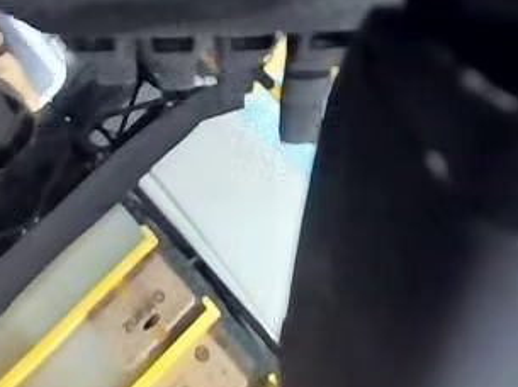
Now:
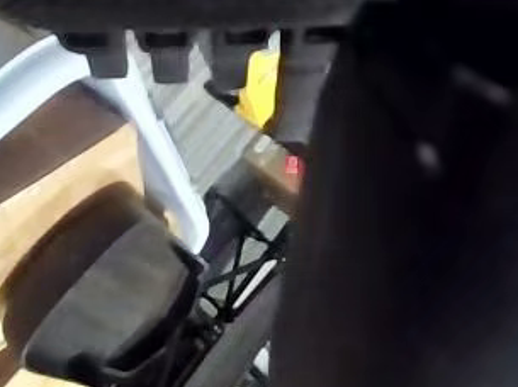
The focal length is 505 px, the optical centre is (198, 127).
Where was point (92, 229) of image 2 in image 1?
out of view
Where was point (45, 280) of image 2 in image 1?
out of view
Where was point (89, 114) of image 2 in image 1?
out of view
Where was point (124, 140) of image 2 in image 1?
out of view
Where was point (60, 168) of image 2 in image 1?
out of view
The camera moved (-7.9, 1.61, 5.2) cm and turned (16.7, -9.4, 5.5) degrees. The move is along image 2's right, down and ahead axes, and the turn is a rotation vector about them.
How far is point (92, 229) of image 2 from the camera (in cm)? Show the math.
Same point in image 1: out of view, so can't triangulate
Depth by eye ≈ 37.1 cm
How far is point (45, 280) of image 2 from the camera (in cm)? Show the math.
Same point in image 1: out of view, so can't triangulate
Depth by eye ≈ 35.6 cm
